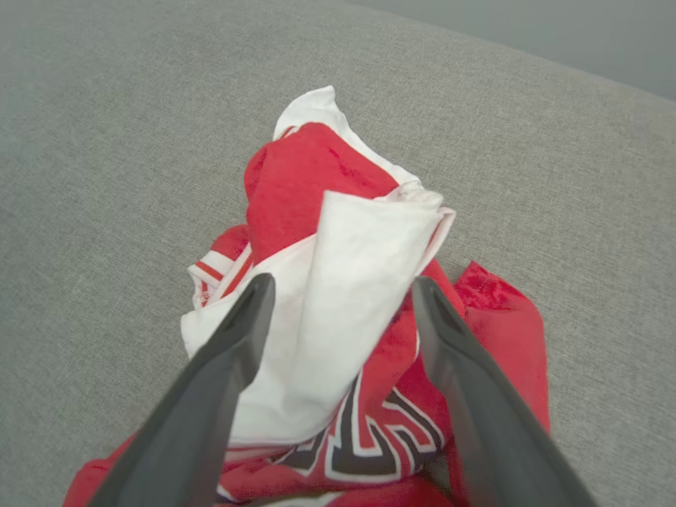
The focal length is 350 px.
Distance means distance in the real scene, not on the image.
Work out how far the spot at pixel (624,60) is from the spot at pixel (93,354). Use a full sentence.
Answer:
The spot at pixel (624,60) and the spot at pixel (93,354) sit about 61.3 cm from each other.
Work out how far the spot at pixel (605,277) is from the spot at pixel (232,193). Use a full sentence.
Answer:
The spot at pixel (605,277) and the spot at pixel (232,193) sit about 22.3 cm from each other.
Work out how far the spot at pixel (263,238) is from the spot at pixel (321,474). Use a full sentence.
Answer:
The spot at pixel (263,238) and the spot at pixel (321,474) sit about 8.8 cm from each other.
In terms of distance to the camera, which is greater: the spot at pixel (624,60) or the spot at pixel (93,354)? Use a full sentence.
Answer:
Depth comparison of the spot at pixel (624,60) and the spot at pixel (93,354): the farther is the spot at pixel (624,60).
Which is more close to camera, the spot at pixel (263,238) or the spot at pixel (232,193)? Use a full sentence.
Answer:
Of the spot at pixel (263,238) and the spot at pixel (232,193), the camera is closer to the spot at pixel (263,238).
Range to the spot at pixel (220,44)? Tell me briefly.
Answer:
The depth of the spot at pixel (220,44) is 28.5 cm.
Answer this for the image: the spot at pixel (605,277) closer to the camera than the spot at pixel (321,474)?
Answer:
No
